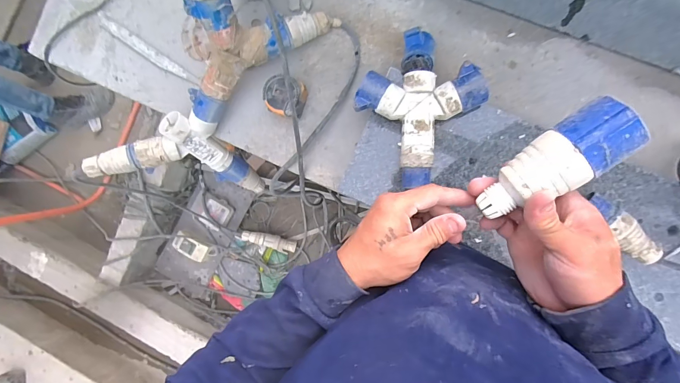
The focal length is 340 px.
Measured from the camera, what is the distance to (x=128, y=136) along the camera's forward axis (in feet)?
4.509

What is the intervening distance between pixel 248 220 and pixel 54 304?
0.914 metres

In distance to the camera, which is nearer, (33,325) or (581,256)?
(581,256)

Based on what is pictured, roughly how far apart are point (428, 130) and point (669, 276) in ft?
1.299

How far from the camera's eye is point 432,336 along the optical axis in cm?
24.6

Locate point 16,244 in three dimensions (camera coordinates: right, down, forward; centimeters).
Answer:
(-115.2, 18.9, 120.5)

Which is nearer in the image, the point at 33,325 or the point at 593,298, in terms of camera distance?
the point at 593,298

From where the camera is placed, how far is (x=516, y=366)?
0.242 m

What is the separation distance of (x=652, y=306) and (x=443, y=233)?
42.7 cm

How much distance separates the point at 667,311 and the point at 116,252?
1466 millimetres

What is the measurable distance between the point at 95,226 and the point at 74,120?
43.8 cm

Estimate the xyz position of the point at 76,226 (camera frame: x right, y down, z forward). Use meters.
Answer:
(-1.105, 0.145, 1.419)

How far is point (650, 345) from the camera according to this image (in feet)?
0.818

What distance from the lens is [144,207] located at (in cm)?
119.5

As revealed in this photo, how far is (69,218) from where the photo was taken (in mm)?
1430

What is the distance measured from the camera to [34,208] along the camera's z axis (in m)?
1.505

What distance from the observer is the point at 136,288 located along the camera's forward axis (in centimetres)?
128.0

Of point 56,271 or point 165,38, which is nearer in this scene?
point 165,38

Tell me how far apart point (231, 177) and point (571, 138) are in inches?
23.70

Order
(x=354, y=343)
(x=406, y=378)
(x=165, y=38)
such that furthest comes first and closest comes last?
(x=165, y=38), (x=354, y=343), (x=406, y=378)

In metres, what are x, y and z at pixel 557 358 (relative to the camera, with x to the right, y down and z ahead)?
(0.160, 0.123, 0.255)

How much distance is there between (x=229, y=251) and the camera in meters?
1.342

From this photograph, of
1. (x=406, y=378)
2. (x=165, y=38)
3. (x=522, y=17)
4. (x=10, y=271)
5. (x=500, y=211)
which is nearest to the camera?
(x=406, y=378)
